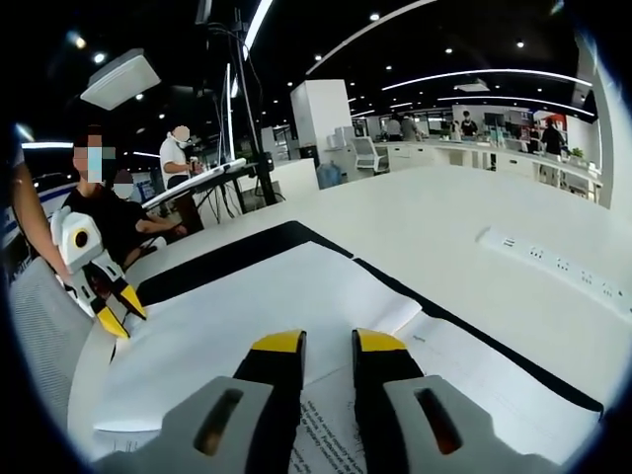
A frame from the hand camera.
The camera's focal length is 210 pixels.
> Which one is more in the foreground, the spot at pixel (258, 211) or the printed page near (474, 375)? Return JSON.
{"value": "printed page near (474, 375)"}
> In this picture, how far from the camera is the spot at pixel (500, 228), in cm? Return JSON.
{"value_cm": 21.7}
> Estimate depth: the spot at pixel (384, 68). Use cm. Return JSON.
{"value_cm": 340.8}
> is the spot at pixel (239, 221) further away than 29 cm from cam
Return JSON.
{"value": true}
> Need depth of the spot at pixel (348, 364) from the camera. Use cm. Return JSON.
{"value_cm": 10.0}
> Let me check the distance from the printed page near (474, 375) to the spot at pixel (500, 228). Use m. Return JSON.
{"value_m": 0.242}
